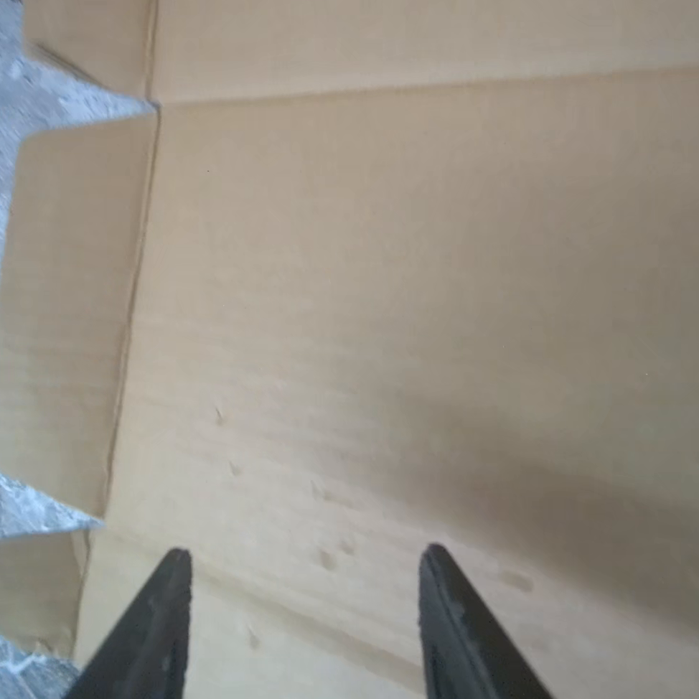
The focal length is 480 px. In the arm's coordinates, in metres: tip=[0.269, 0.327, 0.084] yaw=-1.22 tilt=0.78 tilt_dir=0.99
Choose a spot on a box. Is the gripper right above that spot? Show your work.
Box: pixel (468, 213)
Spot straight below the gripper: (405, 494)
Offset right in the image ≈ 0.023 m
Offset up in the image ≈ 0.081 m
Image right, in the arm's axes = (cos(yaw), sin(yaw)) = (cos(-1.22), sin(-1.22)) = (0.344, -0.939)
Image up, in the arm's axes = (-sin(yaw), cos(yaw)) = (0.939, 0.344)
Move = offset right * image right + offset up * image up = 0.023 * (0.344, -0.939) + 0.081 * (0.939, 0.344) = (0.084, 0.006) m
Target = tip + move = (0.269, 0.327) + (0.084, 0.006) = (0.353, 0.333) m
Length of the move = sqrt(0.084^2 + 0.006^2) = 0.084 m
Lined up (within 0.02 m)? 0.084 >= 0.02, so no
